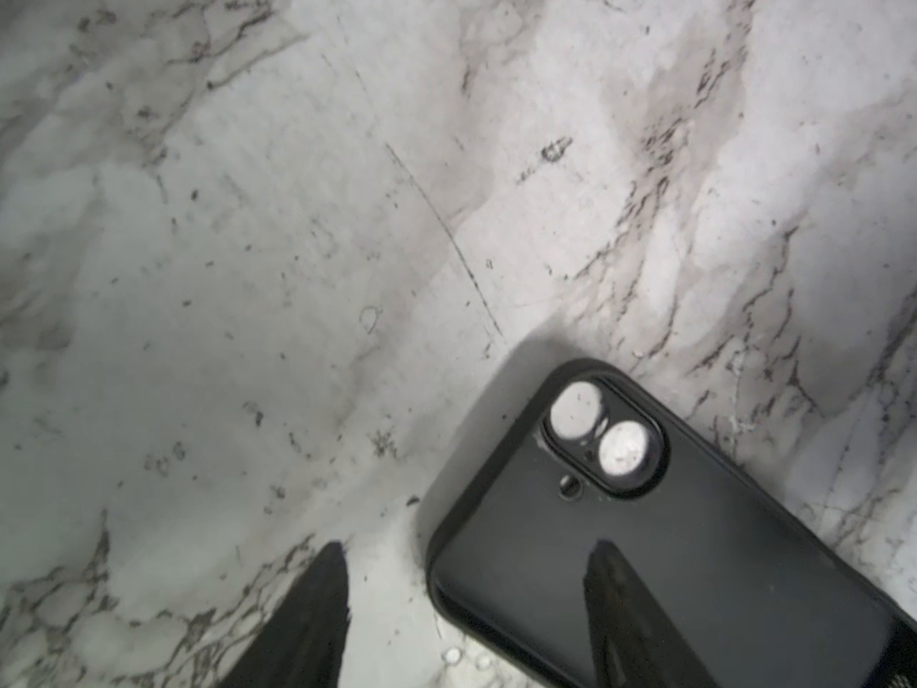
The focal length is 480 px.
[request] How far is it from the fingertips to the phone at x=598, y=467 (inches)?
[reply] about 2.2 inches
